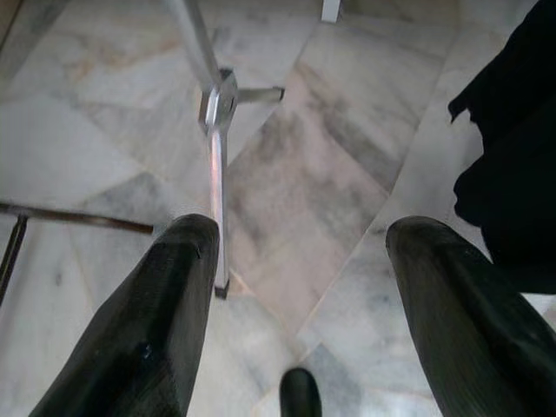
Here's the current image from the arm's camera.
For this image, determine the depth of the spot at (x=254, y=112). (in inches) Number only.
30.6
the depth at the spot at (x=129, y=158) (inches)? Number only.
30.1
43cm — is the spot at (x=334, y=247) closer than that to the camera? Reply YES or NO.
NO.
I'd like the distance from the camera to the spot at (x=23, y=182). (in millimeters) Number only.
781
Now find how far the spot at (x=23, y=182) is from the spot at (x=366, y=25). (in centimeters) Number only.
88.8
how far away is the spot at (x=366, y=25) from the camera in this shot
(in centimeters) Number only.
85.9
